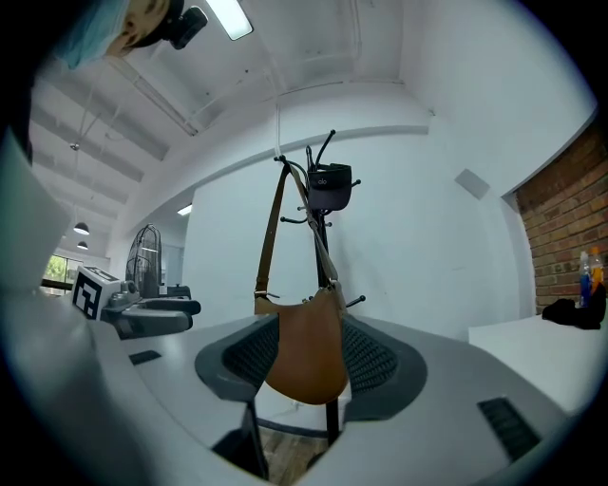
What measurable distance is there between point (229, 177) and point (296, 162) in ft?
2.101

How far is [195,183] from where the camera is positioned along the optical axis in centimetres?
122.7

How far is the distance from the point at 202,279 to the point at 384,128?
6.025 ft

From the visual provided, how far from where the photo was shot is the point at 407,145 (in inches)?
31.66

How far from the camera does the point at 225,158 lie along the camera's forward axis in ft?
3.845

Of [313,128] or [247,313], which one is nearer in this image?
[247,313]

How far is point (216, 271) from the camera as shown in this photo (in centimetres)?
95.4

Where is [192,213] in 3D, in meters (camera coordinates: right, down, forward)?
(-1.125, -0.304, 1.193)

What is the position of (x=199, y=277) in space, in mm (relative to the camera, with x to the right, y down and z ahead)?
(-864, 276, 991)

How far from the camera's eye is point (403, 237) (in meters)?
0.699

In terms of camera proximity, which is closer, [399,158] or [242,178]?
[399,158]

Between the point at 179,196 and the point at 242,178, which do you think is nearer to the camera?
the point at 242,178

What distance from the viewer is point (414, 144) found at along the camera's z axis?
79.1 cm

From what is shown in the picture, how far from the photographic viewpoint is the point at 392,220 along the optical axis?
28.91 inches

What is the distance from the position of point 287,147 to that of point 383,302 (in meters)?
1.257

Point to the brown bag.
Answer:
(305, 352)

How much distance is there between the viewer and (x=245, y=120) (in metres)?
1.277

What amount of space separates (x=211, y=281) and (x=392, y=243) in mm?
1237
